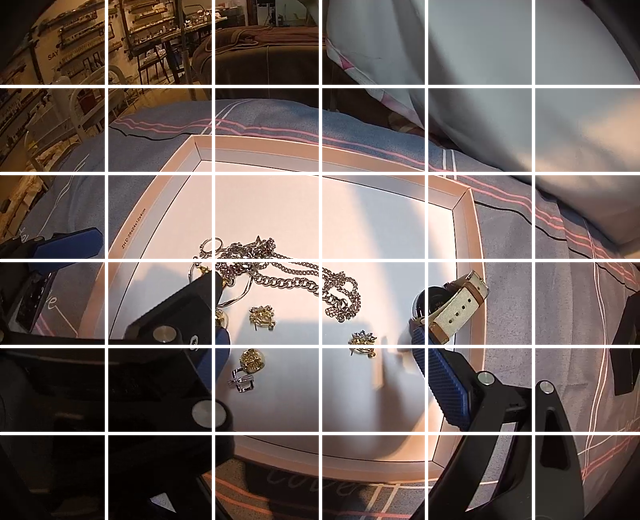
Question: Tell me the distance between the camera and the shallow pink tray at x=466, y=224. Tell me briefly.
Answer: Approximately 19.8 centimeters.

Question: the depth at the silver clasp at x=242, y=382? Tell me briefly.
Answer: About 15.1 centimeters.

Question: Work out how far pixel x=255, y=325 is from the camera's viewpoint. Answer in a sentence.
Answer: It's about 17.0 centimeters away.

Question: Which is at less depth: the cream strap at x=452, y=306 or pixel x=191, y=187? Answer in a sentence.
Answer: The cream strap at x=452, y=306 is the nearer one.

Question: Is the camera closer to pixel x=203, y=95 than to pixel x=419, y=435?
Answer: no

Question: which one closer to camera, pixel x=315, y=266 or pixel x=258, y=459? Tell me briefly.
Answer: Pixel x=258, y=459, it seems.

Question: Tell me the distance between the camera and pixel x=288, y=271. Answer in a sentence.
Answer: The camera is 19.1 centimeters from pixel x=288, y=271.

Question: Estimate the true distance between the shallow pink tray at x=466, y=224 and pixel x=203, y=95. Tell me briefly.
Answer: Looks like 124.5 centimeters.

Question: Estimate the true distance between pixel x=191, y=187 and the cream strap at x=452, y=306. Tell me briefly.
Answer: approx 26.0 centimeters

